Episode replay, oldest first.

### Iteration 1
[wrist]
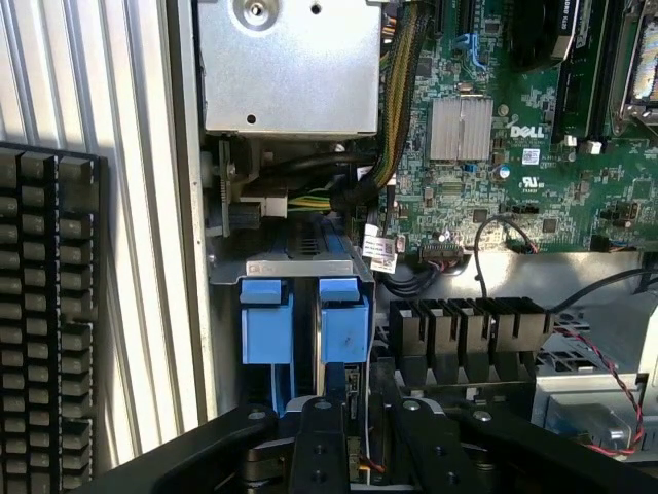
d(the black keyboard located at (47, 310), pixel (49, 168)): 10cm.
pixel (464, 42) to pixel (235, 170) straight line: 19cm.
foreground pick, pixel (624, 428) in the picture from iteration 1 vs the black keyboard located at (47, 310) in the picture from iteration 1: Pixel (624, 428) in the picture from iteration 1.
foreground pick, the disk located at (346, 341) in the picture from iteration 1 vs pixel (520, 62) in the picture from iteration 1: The disk located at (346, 341) in the picture from iteration 1.

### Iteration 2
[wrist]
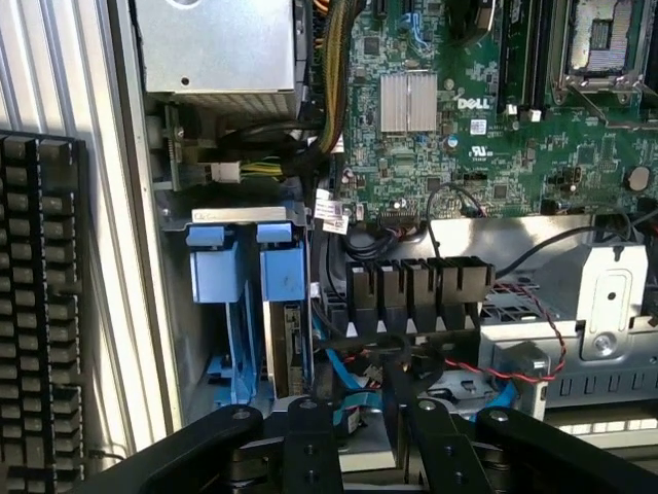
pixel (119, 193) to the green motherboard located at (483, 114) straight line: 31cm.
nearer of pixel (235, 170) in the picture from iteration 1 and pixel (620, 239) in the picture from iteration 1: Pixel (235, 170) in the picture from iteration 1.
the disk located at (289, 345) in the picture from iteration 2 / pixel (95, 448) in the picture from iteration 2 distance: 30cm.
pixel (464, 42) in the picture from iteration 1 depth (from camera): 27cm.
